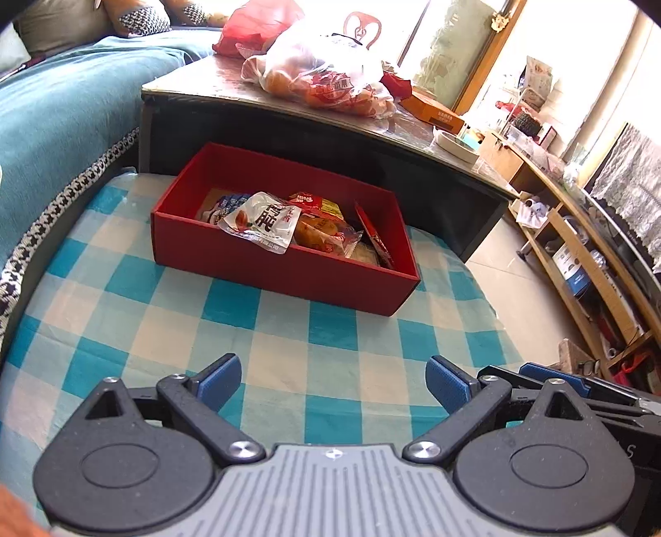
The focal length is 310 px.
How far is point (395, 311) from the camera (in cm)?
35.8
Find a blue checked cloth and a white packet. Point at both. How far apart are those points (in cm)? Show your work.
Blue checked cloth: at (329, 374), depth: about 29.0 cm
White packet: at (265, 220), depth: about 28.7 cm
Offset across the image: about 16.1 cm
Depth offset = 29.0 - 28.7 = 0.3 cm
Distance = sqrt(offset across the image^2 + depth offset^2) = sqrt(16.1^2 + 0.3^2) = 16.1 cm
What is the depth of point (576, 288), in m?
1.001
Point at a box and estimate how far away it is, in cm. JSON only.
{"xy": [191, 245], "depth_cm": 27.7}
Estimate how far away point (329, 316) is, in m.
0.337
